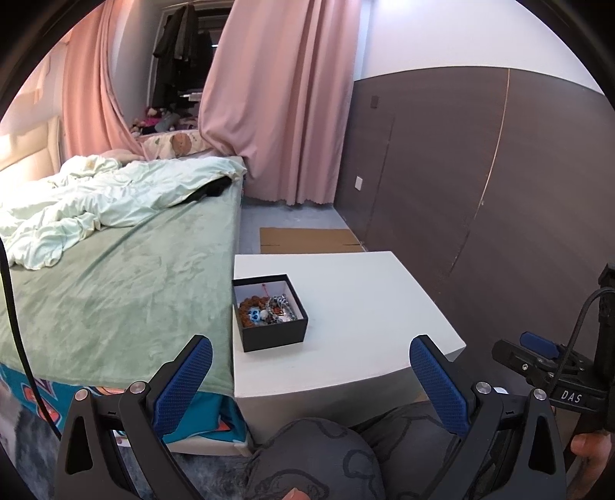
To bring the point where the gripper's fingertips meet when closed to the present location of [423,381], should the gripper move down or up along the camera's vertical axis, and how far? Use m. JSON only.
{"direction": "down", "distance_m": 0.018}

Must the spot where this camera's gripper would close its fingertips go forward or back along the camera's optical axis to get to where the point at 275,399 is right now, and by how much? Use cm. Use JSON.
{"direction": "forward", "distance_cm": 17.4}

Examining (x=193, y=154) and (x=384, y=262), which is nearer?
(x=384, y=262)

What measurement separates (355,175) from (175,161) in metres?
1.240

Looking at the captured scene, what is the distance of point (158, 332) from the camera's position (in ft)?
1.135

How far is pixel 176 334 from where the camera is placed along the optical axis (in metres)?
0.352

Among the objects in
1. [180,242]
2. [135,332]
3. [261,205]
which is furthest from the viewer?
[261,205]

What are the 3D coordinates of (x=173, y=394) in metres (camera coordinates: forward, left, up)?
(0.069, 0.051, -0.048)

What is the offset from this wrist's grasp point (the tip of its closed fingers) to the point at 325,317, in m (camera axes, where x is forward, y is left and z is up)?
(0.309, -0.032, -0.061)

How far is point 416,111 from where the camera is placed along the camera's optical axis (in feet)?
2.971

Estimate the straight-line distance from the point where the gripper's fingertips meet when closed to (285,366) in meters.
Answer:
0.242

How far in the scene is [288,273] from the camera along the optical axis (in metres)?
0.537

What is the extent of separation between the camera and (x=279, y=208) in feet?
6.456

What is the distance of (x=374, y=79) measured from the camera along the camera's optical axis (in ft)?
3.945

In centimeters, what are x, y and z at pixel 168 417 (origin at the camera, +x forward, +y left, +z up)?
(6.2, 5.2, -5.5)

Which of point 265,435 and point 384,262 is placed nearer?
point 265,435

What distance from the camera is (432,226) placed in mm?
930

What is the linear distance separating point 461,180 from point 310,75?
136.3cm

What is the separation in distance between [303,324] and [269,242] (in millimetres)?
1190

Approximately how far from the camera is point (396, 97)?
40.82 inches

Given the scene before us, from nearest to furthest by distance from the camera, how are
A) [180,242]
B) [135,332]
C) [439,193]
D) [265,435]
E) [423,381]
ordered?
[423,381]
[135,332]
[265,435]
[180,242]
[439,193]

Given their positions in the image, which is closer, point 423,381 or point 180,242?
point 423,381

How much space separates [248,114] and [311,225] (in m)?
0.983

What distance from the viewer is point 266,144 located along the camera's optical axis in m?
1.593

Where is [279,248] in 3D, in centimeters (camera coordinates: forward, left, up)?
(145.5, 18.5, 11.4)

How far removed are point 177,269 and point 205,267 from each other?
0.228ft

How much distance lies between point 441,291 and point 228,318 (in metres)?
0.847
